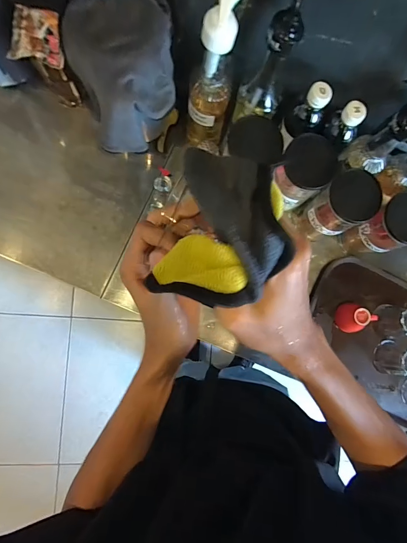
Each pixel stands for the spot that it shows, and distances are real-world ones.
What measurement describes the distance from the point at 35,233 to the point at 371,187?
2.135 ft

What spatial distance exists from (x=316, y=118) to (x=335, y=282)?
33.3cm

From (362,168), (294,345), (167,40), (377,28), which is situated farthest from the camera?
(362,168)

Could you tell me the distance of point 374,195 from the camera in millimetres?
566

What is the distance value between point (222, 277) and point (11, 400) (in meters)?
1.553

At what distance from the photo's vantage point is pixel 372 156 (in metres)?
0.569

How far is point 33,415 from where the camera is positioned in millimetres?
1369

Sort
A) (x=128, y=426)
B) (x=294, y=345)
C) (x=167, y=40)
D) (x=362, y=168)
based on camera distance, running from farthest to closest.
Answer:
1. (x=362, y=168)
2. (x=167, y=40)
3. (x=128, y=426)
4. (x=294, y=345)

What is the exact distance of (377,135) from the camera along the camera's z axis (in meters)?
0.551

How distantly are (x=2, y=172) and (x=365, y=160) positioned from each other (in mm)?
706

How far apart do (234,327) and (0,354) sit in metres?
1.486

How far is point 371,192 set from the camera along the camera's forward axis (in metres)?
0.564

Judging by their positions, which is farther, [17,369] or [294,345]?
[17,369]

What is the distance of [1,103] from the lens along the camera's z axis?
0.716 meters

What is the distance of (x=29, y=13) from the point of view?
577mm

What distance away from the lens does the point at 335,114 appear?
0.550 metres

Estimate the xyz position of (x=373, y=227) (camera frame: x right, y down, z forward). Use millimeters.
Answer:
(329, -82, 618)

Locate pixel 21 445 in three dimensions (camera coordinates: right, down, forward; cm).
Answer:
(-76.9, 74.6, 136.9)

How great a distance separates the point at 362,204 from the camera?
0.567m

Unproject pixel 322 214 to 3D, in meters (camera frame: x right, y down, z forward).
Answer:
(0.248, -0.115, 0.670)

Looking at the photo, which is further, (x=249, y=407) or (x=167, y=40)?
(x=167, y=40)

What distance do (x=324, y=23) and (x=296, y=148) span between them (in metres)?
0.163
